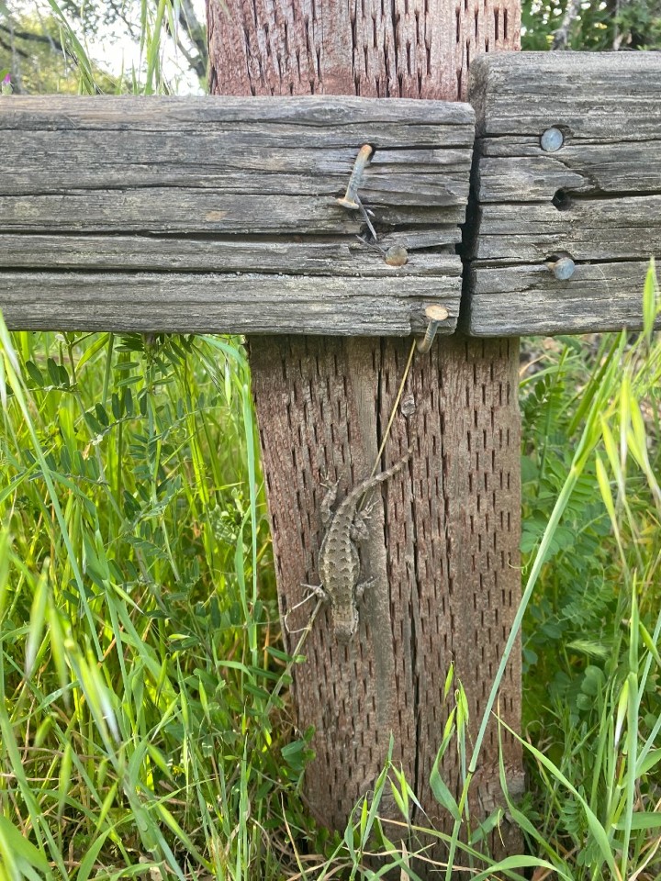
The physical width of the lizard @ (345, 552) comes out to 2.0 cm.
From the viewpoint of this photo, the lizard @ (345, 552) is 48.4 cm away.
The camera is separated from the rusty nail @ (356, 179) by 41.2 cm.
